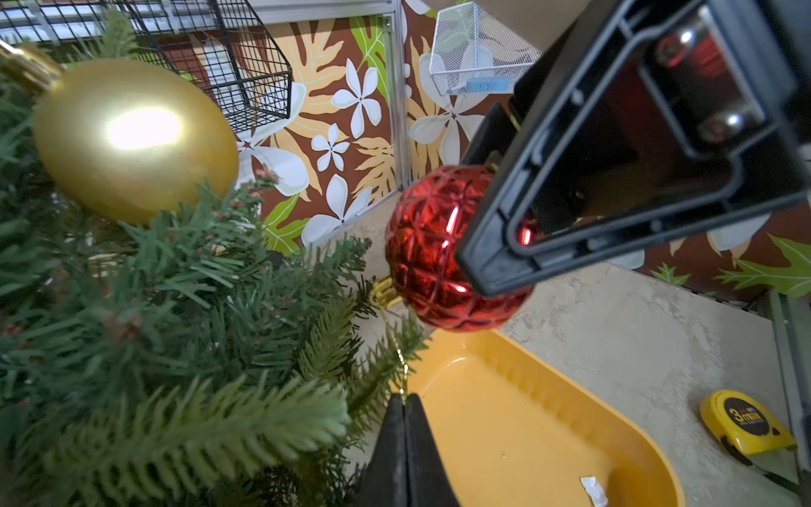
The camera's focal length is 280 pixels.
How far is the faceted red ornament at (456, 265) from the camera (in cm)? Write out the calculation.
True size ≈ 5.6 cm
Edge pixels: (425, 176), (479, 330)
Apparent size = sqrt((479 - 425)^2 + (330 - 176)^2) = 163 px
Distance from the camera = focal length * true size / apparent size = 280 * 5.6 / 163 = 9.6 cm
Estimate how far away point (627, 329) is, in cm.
41.1
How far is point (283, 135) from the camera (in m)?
0.530
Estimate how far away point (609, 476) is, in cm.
28.3
